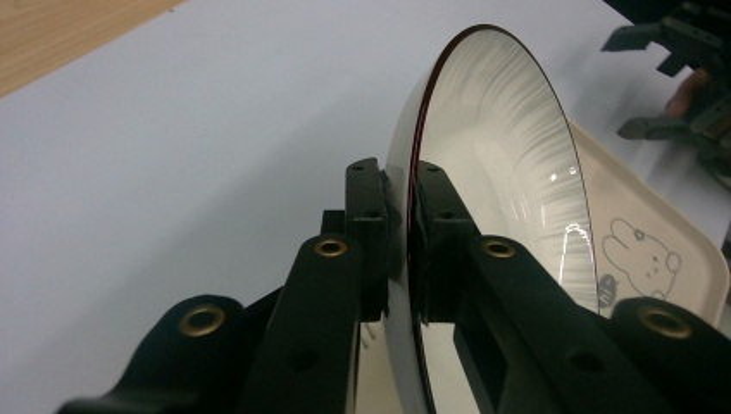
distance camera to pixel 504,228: 19.0 centimeters.
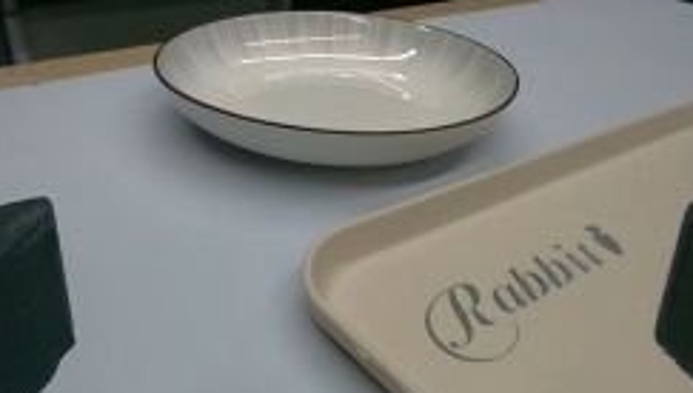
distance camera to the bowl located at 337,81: 39.0 centimeters.
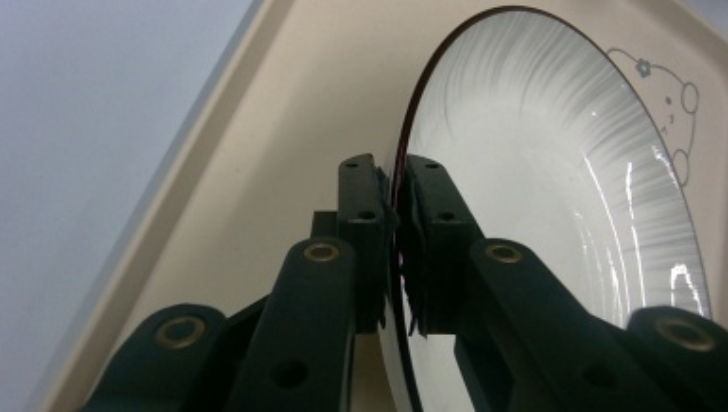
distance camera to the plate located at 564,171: 19.3 centimeters.
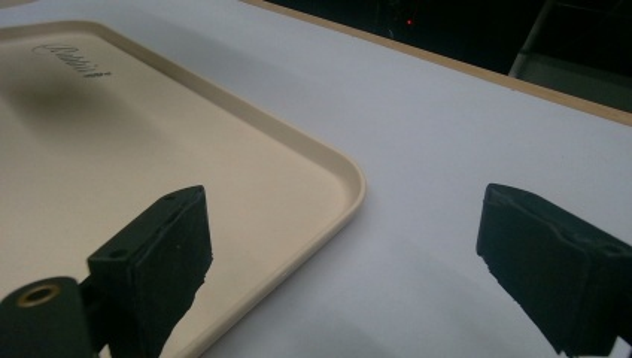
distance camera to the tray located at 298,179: 18.9 centimeters.
